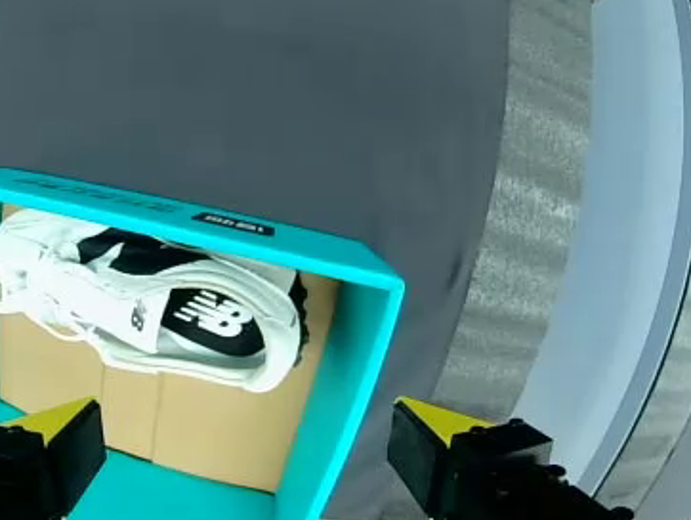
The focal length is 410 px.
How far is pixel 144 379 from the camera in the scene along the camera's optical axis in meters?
0.353

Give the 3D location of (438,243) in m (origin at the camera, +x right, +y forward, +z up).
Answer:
(0.088, 0.375, 0.015)

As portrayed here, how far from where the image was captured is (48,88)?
11.34 inches

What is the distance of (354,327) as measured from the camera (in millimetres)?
291

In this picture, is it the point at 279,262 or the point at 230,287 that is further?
the point at 230,287

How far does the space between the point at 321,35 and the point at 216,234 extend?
0.223m

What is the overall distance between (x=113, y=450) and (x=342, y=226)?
34.8 cm

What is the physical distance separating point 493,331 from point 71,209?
39.6cm

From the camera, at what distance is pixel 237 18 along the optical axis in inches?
12.15

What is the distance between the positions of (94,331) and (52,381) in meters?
0.181

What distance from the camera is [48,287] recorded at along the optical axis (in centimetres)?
23.5

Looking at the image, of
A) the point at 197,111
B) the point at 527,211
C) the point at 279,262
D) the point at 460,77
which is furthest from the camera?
the point at 527,211

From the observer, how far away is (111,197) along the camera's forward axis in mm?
259

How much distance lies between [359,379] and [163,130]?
26.4cm

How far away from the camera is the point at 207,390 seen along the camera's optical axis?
36.5 centimetres

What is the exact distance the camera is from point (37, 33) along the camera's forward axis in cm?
27.2

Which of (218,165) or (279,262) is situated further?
(218,165)

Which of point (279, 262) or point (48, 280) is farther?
point (48, 280)

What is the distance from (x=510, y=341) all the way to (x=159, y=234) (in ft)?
1.210

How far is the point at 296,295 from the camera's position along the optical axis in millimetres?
342

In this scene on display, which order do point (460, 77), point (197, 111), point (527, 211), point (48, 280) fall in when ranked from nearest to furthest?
1. point (48, 280)
2. point (197, 111)
3. point (460, 77)
4. point (527, 211)

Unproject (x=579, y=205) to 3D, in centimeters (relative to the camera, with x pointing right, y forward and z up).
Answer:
(26.8, 39.8, 5.7)

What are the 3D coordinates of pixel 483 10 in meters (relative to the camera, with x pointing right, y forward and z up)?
(0.158, 0.341, 0.247)
